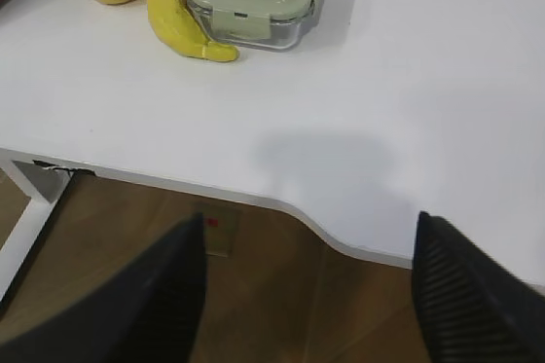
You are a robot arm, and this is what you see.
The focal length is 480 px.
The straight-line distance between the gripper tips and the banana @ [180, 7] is 32.7cm.
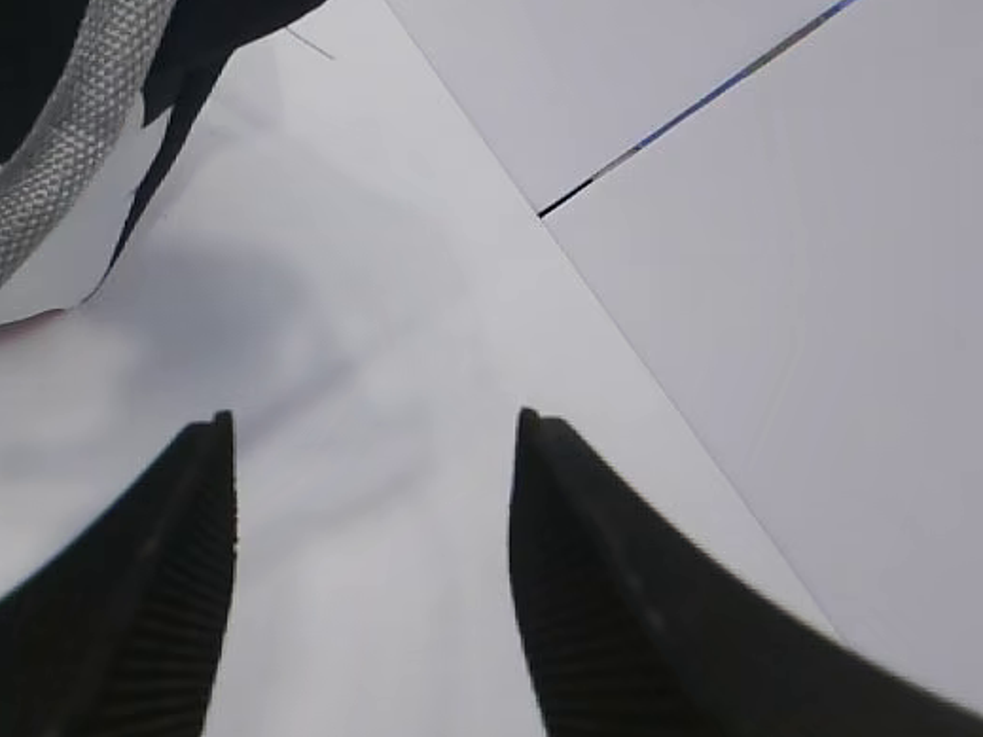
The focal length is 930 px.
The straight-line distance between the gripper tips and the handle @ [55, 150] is 10.6cm.
